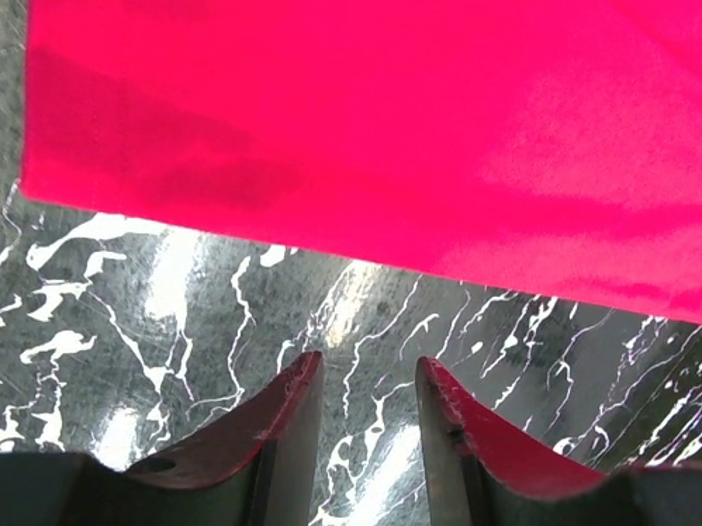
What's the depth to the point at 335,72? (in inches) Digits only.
7
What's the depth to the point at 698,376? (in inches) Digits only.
15
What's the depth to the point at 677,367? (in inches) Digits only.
14
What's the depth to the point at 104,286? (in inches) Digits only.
7
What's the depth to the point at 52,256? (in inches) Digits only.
7
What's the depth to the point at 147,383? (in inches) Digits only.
8
